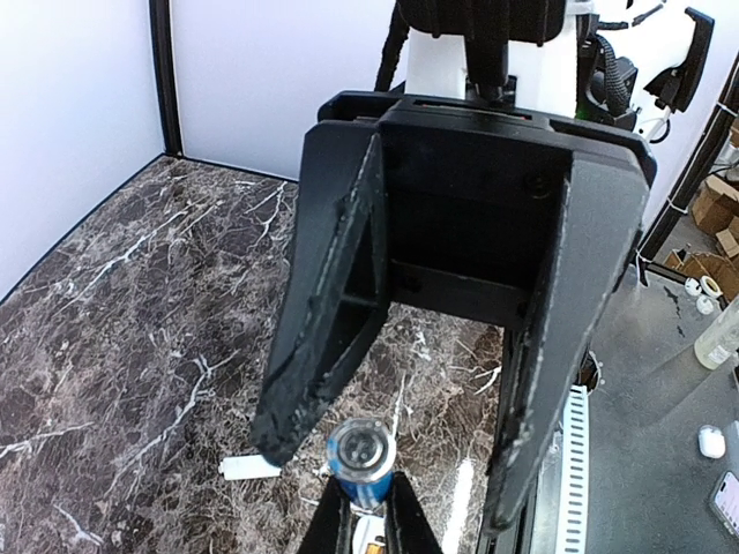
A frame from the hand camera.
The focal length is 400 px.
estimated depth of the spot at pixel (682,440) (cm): 39.5
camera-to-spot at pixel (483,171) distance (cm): 9.4
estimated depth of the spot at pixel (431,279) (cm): 12.6
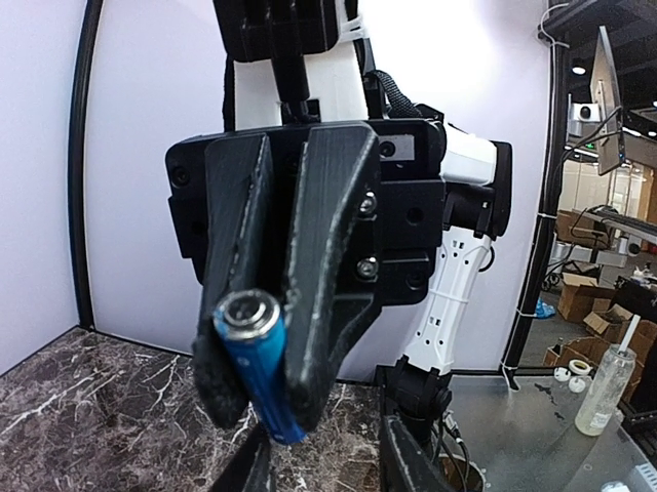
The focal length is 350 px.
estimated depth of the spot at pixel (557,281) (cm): 363.1
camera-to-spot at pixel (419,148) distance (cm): 11.8
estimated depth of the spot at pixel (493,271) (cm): 63.2
